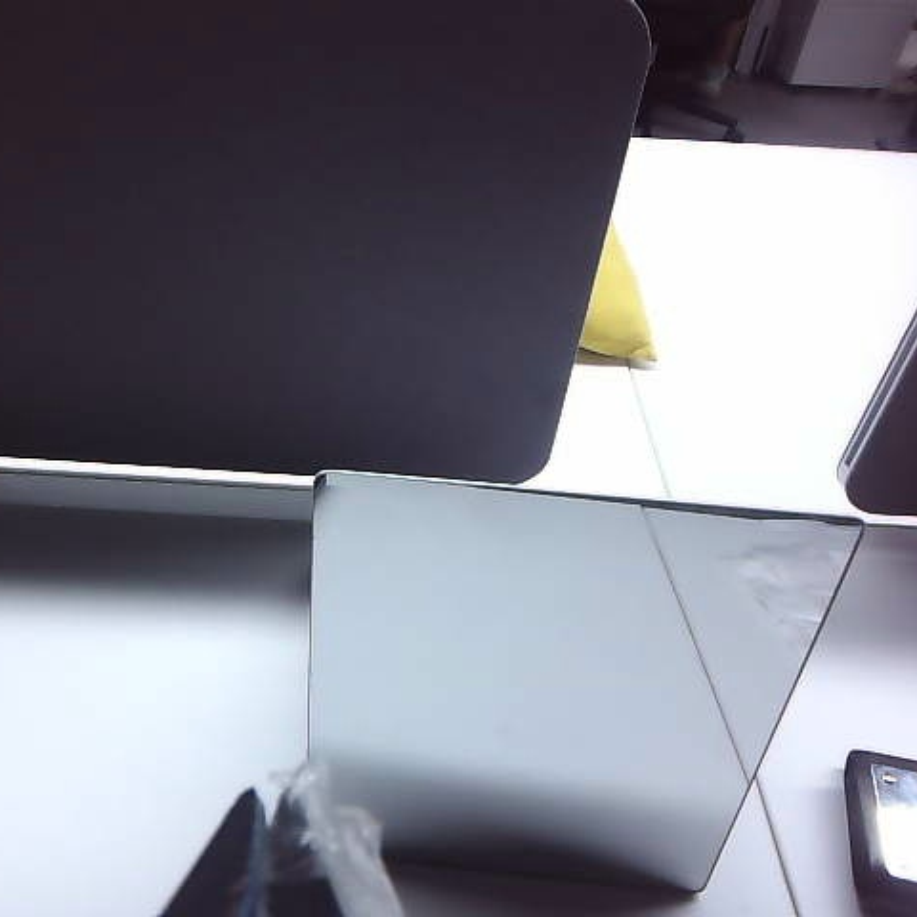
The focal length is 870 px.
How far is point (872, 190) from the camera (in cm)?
106.2
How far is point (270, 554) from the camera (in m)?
0.596
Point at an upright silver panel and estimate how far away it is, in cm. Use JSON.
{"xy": [511, 669], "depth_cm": 35.1}
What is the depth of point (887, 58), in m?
3.088
